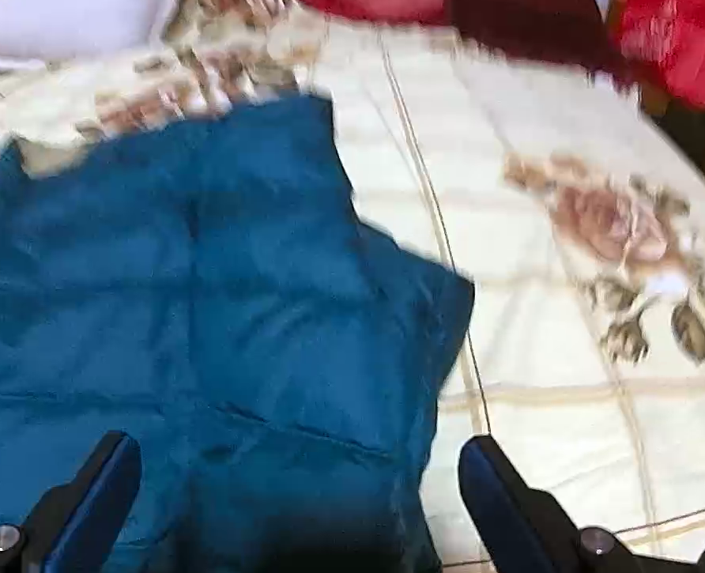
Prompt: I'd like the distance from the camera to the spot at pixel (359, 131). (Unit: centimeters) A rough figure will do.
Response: approximately 47 centimeters

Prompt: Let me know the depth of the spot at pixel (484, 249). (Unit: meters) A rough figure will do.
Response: approximately 0.36 meters

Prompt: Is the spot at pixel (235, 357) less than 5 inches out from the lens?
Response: nope

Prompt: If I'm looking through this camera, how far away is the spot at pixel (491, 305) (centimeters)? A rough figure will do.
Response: approximately 31 centimeters

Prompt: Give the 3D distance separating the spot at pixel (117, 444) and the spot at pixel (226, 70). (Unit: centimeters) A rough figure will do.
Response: approximately 59 centimeters

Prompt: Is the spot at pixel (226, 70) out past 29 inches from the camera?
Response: nope

